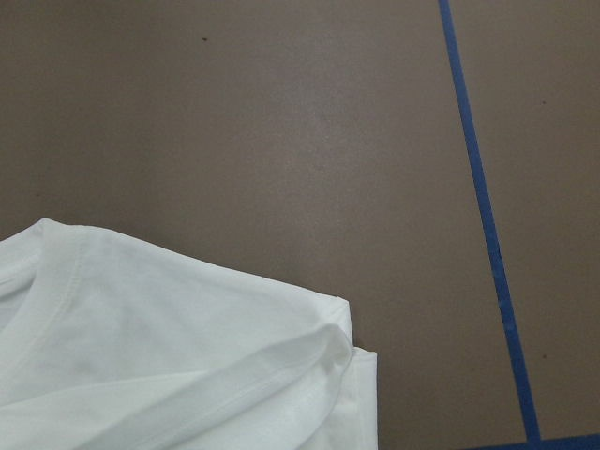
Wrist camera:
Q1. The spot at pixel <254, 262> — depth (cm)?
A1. It's roughly 29.9 cm from the lens.

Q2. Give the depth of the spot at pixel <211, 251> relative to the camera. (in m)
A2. I'd say 0.298 m.

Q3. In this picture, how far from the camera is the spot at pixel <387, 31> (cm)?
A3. Its depth is about 38.2 cm.

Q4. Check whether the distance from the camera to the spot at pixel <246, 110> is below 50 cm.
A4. Yes.

